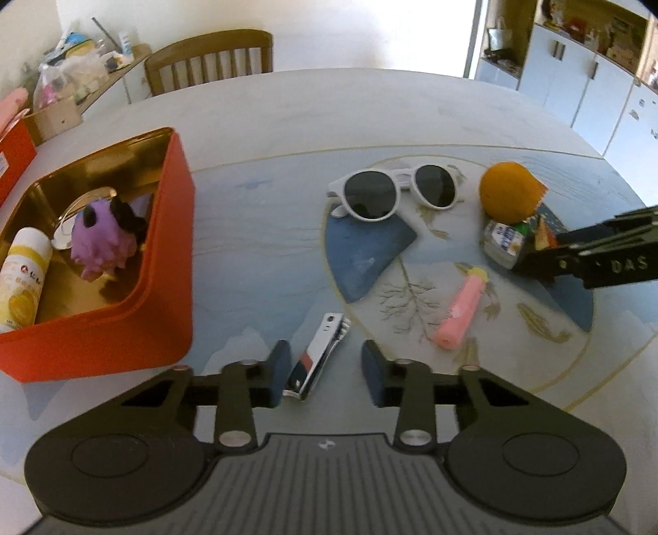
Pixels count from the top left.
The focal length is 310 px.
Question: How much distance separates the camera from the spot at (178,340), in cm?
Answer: about 15.5 cm

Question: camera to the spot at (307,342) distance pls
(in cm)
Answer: about 17.5 cm

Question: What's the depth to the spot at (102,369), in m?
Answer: about 0.148 m

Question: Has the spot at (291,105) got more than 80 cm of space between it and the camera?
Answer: nope

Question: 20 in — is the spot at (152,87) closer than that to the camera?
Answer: nope

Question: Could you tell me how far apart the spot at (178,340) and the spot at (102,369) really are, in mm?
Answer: about 62 mm

